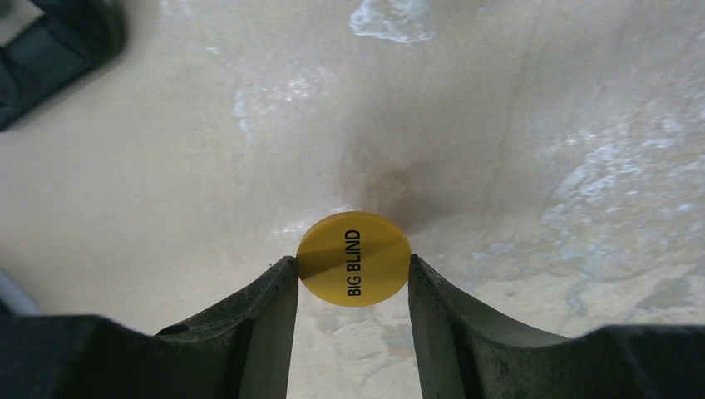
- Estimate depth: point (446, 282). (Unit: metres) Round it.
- 0.11 m
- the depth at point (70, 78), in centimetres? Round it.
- 17 cm
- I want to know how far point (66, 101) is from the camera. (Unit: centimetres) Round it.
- 19 cm
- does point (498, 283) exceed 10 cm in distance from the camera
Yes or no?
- yes
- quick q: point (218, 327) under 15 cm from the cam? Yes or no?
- yes
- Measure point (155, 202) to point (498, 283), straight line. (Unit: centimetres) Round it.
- 19 cm
